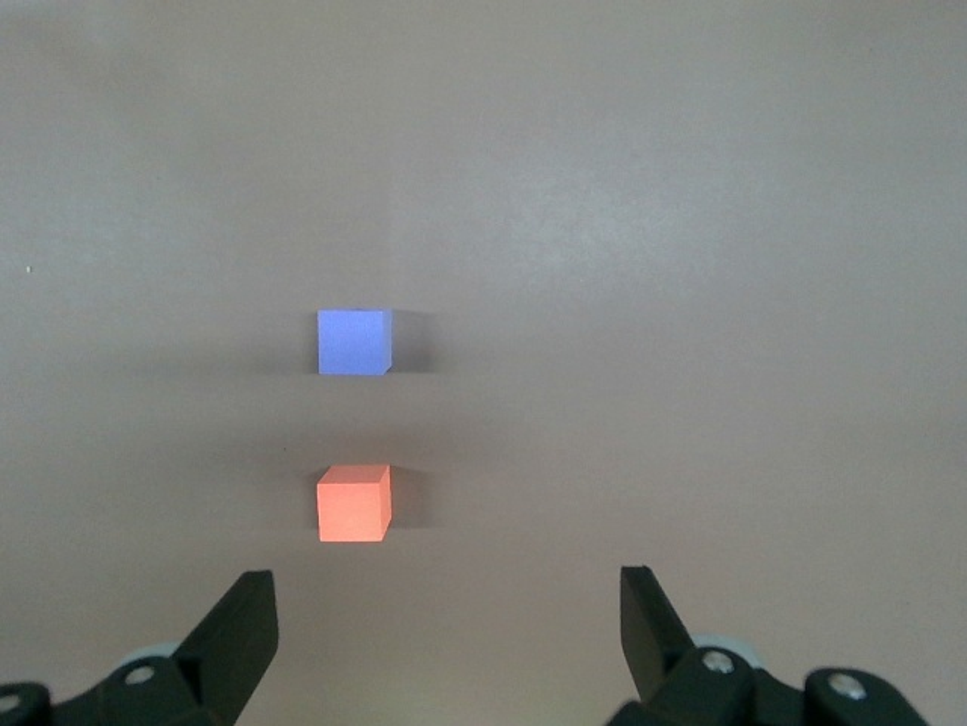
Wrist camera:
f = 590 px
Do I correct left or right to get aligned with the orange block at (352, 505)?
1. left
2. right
1.
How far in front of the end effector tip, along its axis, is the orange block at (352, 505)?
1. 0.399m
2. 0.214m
1.
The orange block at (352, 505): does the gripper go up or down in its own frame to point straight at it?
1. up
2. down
2.
